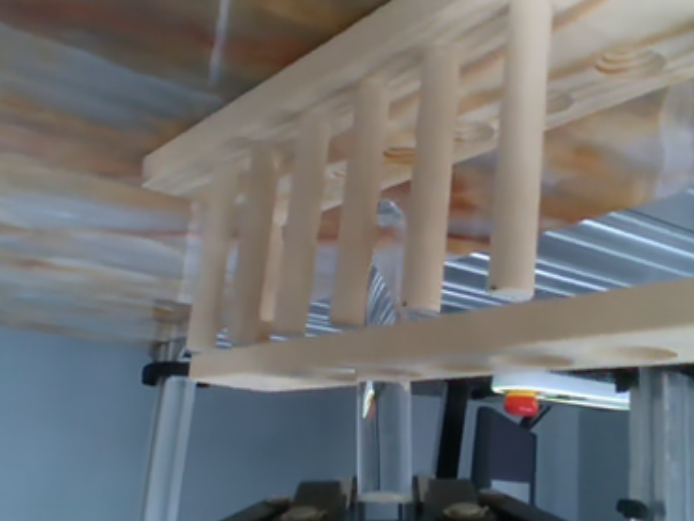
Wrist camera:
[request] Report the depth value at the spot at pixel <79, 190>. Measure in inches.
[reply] 15.0 in
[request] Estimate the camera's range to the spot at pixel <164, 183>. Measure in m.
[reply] 0.314 m
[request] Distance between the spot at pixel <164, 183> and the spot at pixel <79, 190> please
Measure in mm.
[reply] 84 mm
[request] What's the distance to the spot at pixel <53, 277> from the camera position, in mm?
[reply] 567 mm
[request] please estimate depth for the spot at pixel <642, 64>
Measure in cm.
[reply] 19.9 cm
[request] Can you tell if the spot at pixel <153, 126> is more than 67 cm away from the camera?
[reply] no
